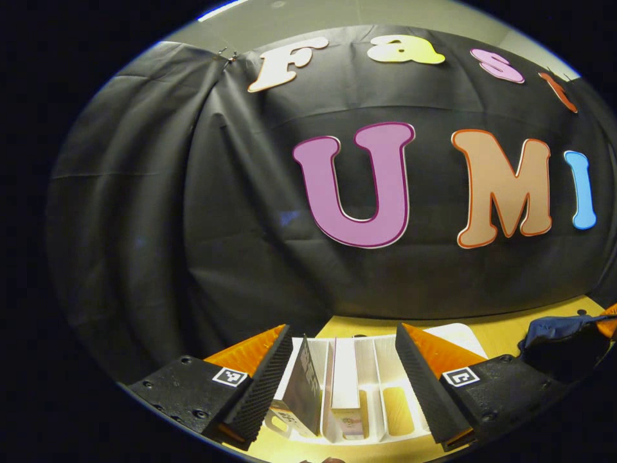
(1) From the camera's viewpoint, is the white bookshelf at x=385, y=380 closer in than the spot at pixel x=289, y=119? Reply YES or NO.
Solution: YES
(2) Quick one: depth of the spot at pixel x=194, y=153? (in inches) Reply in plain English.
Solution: The spot at pixel x=194, y=153 has a depth from the camera of 21.1 inches.
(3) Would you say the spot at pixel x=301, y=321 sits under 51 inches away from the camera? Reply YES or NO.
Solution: YES
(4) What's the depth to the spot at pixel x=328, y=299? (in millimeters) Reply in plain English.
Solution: The spot at pixel x=328, y=299 lies at roughly 672 millimeters from the camera.
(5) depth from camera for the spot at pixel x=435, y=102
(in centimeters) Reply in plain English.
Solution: In camera coordinates, the spot at pixel x=435, y=102 has a depth of 33.7 centimeters.
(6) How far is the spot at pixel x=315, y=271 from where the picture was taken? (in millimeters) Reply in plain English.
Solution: The spot at pixel x=315, y=271 lies at roughly 623 millimeters from the camera.
